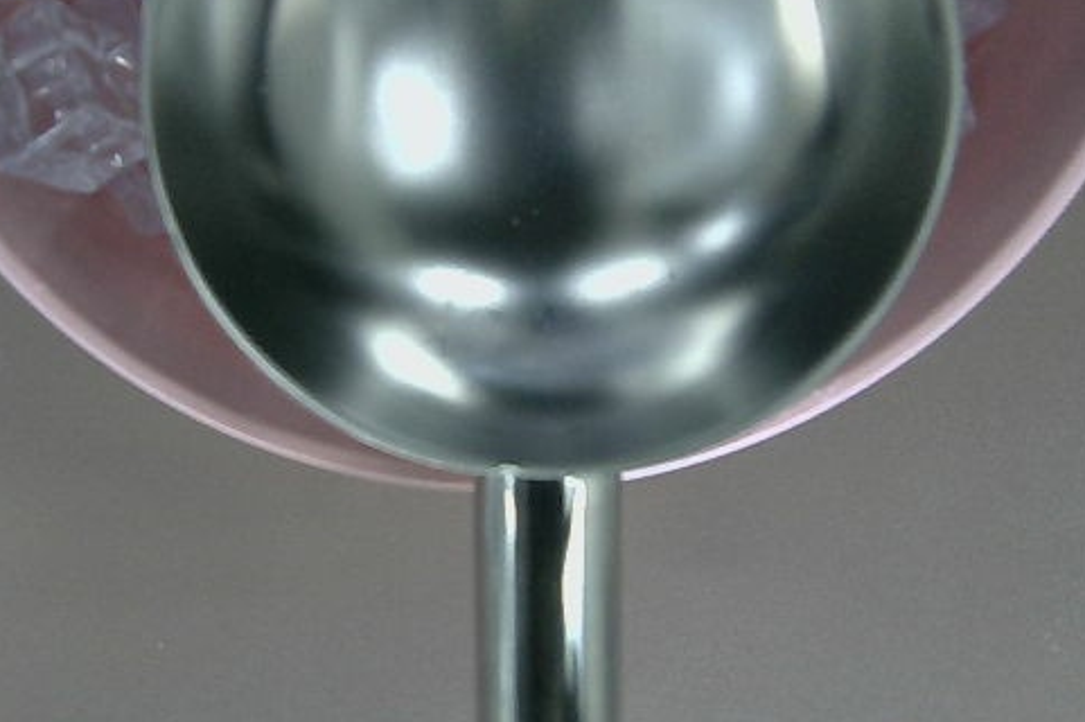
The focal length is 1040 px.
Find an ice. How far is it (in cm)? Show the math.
Position in the image: (75, 125)
Edge pixels: (29, 1), (90, 190)
Span in pixels = sqrt((90 - 29)**2 + (190 - 1)**2) = 199 px
Real span ~ 3.4 cm
Depth = focal length * real span / span in pixels = 1040 * 3.4 / 199 = 17.8 cm
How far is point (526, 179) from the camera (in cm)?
11.8
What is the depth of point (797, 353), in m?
0.122
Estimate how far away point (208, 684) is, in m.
0.254
